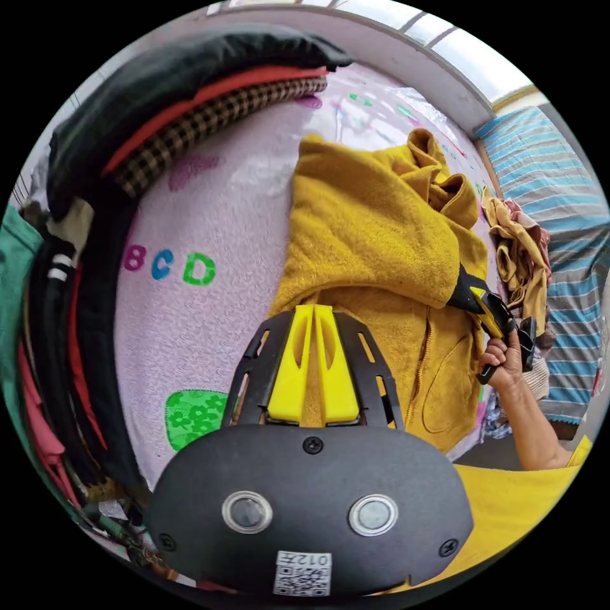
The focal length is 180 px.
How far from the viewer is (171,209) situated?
20.7 cm

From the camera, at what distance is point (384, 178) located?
8.85 inches

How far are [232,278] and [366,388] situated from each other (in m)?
0.219

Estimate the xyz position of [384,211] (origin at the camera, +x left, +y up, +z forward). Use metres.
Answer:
(-0.119, 0.152, 0.241)

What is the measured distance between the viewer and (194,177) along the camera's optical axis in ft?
0.704

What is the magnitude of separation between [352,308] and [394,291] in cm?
7.6

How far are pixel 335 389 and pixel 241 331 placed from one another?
192 millimetres

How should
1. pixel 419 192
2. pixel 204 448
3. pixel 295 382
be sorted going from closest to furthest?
pixel 204 448
pixel 295 382
pixel 419 192

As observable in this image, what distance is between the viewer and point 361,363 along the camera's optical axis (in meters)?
0.081

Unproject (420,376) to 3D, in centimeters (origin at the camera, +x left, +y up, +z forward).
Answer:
(-21.6, -12.7, 28.8)

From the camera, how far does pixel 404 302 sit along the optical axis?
0.947 feet

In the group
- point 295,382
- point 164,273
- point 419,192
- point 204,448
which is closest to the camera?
point 204,448

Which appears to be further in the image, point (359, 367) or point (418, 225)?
point (418, 225)

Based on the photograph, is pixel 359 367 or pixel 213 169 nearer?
pixel 359 367

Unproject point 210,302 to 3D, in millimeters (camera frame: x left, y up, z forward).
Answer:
(131, 9, 218)

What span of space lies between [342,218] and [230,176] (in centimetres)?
19.4

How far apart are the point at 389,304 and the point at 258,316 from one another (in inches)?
8.16

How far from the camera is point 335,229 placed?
236 millimetres

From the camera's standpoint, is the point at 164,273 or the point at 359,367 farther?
the point at 164,273

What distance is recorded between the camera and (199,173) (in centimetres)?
21.6

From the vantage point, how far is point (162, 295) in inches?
7.79

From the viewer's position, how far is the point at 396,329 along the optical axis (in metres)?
0.281

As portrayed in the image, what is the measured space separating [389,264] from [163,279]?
1.071ft
